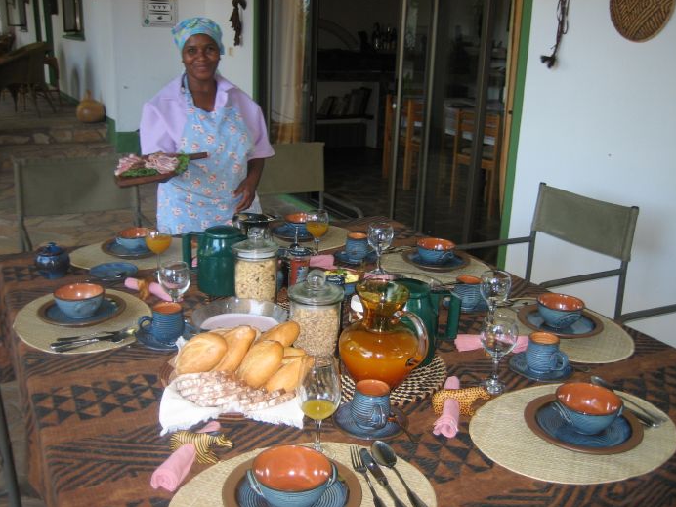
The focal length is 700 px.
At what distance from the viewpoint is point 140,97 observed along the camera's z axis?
7.50 metres

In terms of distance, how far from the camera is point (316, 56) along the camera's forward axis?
18.9ft

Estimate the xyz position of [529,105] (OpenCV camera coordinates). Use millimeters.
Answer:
(956, -739, 3498)

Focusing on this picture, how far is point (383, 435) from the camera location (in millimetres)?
1302

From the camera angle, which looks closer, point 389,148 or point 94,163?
point 94,163

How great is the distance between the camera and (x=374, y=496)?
1093 mm

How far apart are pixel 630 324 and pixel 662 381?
163 centimetres

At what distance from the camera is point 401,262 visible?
7.54ft

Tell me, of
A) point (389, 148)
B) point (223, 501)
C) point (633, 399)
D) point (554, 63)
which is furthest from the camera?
point (389, 148)

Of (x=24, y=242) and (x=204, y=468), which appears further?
(x=24, y=242)

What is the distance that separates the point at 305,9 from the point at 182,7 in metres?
2.09

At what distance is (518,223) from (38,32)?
39.6 ft

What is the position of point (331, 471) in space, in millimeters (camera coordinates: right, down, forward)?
(-10, 336, 1085)

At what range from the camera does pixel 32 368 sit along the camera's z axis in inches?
60.6

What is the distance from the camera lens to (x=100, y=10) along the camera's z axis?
761cm

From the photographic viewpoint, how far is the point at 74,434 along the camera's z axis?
1.29 metres

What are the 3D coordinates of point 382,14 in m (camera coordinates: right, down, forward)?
(0.64, -3.46, 10.16)

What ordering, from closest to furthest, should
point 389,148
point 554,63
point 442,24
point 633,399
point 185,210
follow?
point 633,399 < point 185,210 < point 554,63 < point 442,24 < point 389,148

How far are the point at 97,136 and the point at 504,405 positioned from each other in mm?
7888

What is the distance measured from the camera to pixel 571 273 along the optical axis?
11.1 ft

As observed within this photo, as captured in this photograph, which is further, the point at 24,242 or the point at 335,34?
the point at 335,34

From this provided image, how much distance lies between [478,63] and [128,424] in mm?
3136

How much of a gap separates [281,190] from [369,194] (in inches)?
122
